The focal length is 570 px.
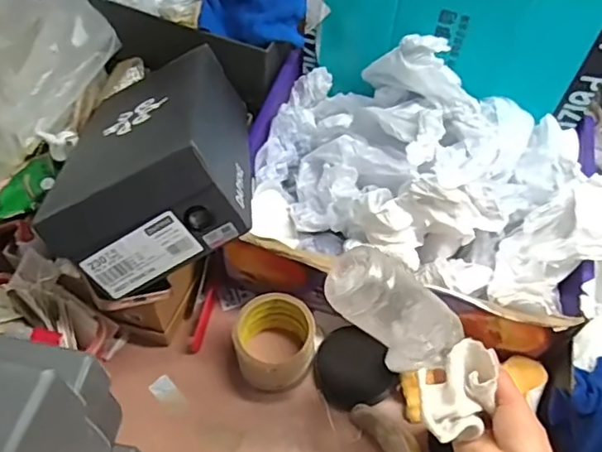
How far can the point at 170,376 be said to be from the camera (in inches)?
26.36

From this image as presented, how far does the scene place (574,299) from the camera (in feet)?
1.950

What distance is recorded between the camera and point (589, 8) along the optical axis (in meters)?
0.591

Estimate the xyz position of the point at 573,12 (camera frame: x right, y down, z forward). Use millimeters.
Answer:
(285, -223, 600)

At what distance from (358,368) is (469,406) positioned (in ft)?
0.640

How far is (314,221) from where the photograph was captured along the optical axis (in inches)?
25.20

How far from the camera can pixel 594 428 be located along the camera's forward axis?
21.73 inches

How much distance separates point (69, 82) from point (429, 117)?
42.1cm

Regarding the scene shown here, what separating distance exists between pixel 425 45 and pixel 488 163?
6.44 inches

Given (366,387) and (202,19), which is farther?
(202,19)

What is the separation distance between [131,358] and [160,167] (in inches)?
11.92

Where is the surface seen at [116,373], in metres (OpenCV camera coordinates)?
(-0.216, 0.172, 0.668)

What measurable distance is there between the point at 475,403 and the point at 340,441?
0.716ft

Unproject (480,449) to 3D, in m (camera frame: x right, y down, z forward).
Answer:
(0.140, 0.175, 0.449)

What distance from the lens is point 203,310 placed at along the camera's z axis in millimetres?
698

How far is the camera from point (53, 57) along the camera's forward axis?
0.653 m

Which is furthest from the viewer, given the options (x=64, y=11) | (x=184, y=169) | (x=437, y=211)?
(x=64, y=11)

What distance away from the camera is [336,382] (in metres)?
0.658

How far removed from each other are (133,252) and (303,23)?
0.384 m

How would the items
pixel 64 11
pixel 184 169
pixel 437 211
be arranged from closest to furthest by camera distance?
pixel 184 169 < pixel 437 211 < pixel 64 11

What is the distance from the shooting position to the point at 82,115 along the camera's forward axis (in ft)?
2.346

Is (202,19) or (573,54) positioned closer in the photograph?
(573,54)

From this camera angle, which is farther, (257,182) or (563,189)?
(257,182)
